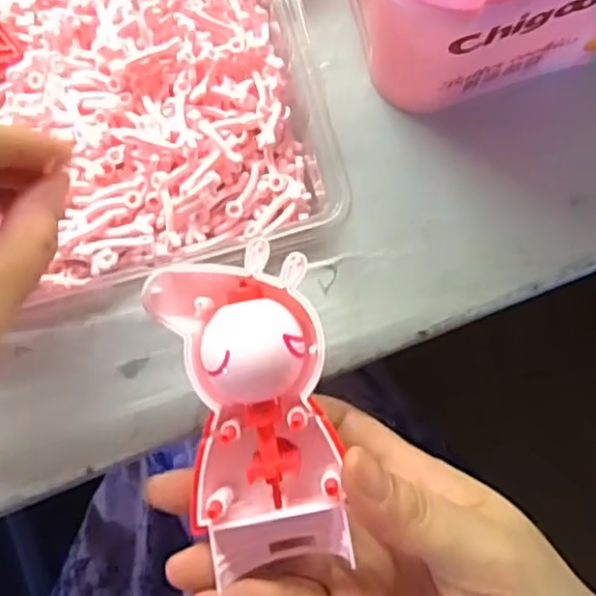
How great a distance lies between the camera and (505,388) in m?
1.019

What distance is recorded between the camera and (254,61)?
10.50 inches

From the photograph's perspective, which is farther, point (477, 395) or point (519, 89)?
point (477, 395)

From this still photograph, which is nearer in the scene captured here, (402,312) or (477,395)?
(402,312)

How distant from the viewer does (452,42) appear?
0.223 metres

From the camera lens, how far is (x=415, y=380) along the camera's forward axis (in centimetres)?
100.5

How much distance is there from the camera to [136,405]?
276 mm

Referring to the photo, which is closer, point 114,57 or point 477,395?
point 114,57

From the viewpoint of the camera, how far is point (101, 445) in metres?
0.274

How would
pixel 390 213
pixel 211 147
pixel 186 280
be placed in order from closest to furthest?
pixel 186 280 < pixel 211 147 < pixel 390 213

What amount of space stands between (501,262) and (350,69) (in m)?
0.115

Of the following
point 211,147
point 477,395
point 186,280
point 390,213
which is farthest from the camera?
point 477,395

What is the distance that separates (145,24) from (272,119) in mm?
65

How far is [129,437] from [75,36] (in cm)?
16.9

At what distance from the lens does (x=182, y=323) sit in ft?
0.751

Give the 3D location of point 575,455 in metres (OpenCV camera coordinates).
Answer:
(0.432, 0.231, 1.045)

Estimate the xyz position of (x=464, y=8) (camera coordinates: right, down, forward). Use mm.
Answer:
(54, -94, 192)

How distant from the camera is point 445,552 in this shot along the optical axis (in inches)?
8.50

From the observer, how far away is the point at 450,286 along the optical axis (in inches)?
11.02

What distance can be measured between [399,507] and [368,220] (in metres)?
0.122

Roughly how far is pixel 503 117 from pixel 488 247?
66 millimetres

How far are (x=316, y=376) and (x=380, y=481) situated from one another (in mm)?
37

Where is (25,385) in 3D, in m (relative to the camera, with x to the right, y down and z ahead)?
(-0.108, 0.031, 0.280)
